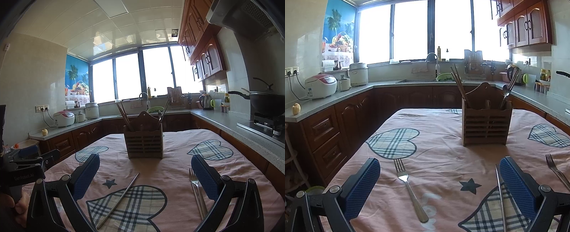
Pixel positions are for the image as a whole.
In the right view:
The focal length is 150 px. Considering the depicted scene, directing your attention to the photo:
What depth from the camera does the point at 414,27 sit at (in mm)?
2063

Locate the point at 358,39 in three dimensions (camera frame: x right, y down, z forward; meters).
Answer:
(-1.282, -1.370, 2.164)

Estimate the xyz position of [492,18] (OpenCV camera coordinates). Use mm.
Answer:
(948, -1493, 1677)

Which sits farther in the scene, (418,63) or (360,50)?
(360,50)

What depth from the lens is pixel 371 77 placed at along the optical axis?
7.385ft

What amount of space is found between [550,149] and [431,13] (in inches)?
95.33

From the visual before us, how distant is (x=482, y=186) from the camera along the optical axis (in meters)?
0.262

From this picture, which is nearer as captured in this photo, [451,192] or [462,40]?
[451,192]

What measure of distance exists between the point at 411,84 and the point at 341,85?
796mm

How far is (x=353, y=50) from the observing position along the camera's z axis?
7.026 feet

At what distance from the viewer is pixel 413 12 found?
6.478 ft

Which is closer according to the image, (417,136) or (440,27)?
(417,136)

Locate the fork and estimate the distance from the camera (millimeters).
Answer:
(409, 189), 270 millimeters

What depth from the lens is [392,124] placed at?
60.7 centimetres

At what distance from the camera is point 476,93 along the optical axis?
1.428 feet

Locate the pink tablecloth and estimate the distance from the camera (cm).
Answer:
[431,226], 18.7 cm

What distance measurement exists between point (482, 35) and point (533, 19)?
1.174 meters

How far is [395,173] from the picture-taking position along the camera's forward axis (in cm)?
31.8

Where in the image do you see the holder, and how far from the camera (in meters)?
[487, 120], 0.395 meters

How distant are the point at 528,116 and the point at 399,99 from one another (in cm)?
137.2
